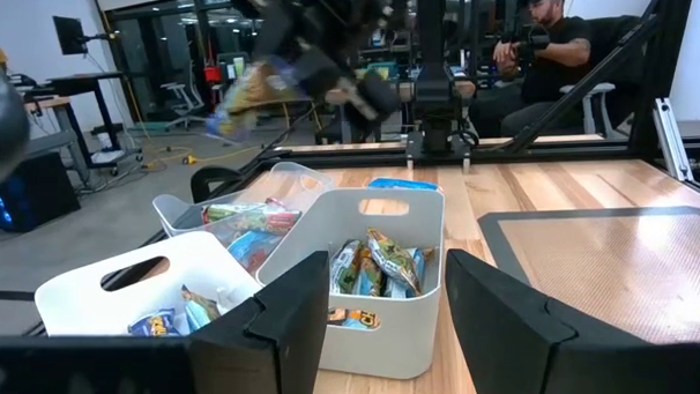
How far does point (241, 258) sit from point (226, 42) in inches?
165.17

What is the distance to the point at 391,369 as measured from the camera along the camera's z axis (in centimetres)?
26.7

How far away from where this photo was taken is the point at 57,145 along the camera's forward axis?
10.329 ft

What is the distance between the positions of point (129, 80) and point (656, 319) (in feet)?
16.500

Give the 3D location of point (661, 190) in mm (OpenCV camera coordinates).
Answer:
(451, -10, 529)

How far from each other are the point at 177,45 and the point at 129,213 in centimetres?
222.0

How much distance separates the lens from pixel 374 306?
0.791 feet

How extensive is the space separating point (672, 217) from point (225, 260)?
527 millimetres

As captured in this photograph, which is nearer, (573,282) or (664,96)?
(573,282)

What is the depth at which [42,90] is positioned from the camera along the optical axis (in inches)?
128.74

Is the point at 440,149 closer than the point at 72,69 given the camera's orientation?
Yes

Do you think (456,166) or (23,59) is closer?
(456,166)

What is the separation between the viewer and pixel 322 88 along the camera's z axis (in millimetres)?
323

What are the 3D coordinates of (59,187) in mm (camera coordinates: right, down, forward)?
(-2267, -71, 2928)

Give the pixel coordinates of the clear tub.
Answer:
[247, 215]

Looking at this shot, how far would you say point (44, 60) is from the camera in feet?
11.983

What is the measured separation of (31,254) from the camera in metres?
2.380

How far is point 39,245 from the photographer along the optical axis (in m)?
2.496
